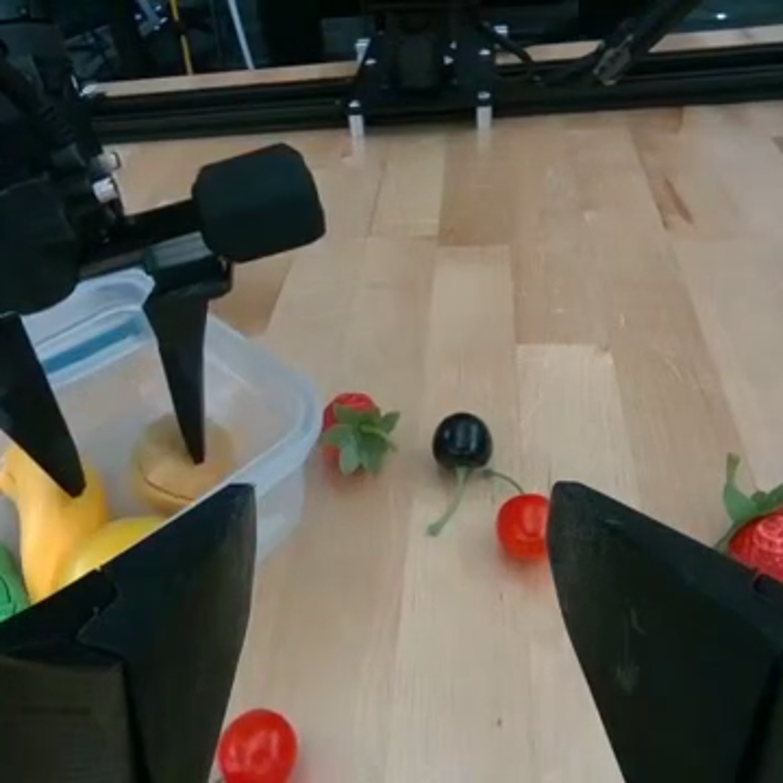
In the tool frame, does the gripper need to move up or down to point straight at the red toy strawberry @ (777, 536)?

down

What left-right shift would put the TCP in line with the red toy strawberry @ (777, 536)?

5.4 in right

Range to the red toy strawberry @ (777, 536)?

9.4 in

